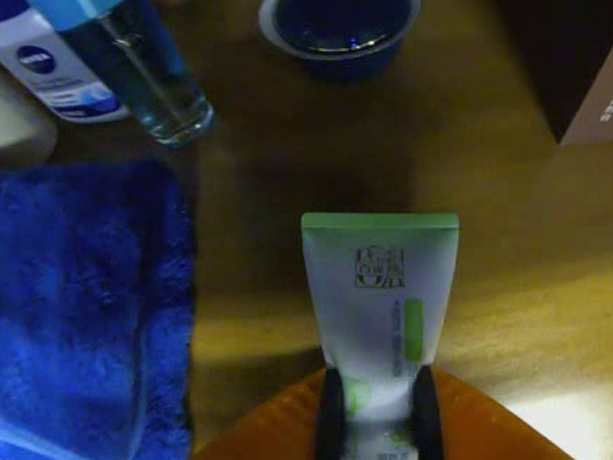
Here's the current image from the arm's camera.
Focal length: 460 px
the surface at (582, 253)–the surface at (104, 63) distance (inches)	8.8
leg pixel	Not visible
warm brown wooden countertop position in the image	(600, 281)
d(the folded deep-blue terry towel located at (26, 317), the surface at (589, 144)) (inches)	10.2
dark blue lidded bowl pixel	(338, 20)
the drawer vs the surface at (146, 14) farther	Not in frame
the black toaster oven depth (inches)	Not in frame
